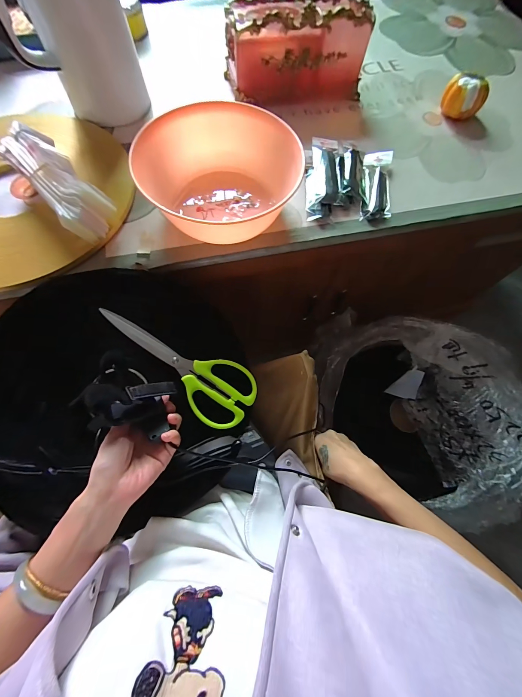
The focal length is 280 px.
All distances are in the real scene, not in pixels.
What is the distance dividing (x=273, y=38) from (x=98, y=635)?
2.742ft

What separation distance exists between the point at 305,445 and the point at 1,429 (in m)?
0.419

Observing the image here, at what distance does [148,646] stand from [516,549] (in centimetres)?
117.6

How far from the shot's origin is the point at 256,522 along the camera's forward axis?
34.5cm

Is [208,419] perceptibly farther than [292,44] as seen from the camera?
No

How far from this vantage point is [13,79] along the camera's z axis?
1.841 ft

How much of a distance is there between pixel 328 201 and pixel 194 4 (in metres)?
0.744

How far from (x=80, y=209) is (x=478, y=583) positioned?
56.3 centimetres

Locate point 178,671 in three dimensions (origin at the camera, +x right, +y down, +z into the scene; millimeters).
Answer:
(-56, 219, 187)

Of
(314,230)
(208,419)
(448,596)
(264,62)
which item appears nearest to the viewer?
(448,596)

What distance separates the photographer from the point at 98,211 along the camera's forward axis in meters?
0.403

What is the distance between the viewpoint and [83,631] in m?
0.220

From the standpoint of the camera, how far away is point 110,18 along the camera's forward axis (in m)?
0.445

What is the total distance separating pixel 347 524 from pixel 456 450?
480mm

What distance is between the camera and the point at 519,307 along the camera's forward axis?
116.3cm

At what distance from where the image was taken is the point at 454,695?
0.504 feet

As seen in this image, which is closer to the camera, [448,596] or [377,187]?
[448,596]

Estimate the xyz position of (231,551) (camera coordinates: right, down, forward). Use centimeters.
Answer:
(-3.4, 23.3, 31.7)

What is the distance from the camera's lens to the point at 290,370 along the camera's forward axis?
447 millimetres

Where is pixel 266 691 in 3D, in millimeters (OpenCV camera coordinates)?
(3, 195, 157)

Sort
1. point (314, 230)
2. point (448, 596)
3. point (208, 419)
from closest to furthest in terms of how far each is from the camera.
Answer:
point (448, 596) < point (208, 419) < point (314, 230)

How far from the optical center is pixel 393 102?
0.600m

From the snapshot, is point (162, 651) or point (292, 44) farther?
point (292, 44)
